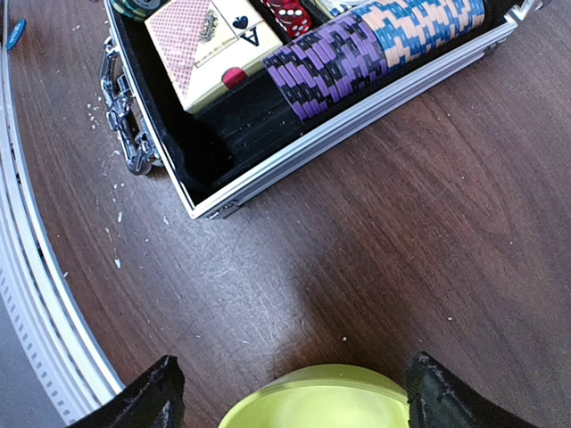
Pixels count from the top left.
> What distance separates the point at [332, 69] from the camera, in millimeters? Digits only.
121
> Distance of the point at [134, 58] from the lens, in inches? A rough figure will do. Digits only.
6
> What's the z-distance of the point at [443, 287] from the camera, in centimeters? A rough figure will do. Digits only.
15
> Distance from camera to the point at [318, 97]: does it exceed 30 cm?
no
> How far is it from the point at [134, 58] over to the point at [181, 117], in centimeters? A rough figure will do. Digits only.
6
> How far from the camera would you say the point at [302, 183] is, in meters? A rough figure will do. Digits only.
0.16
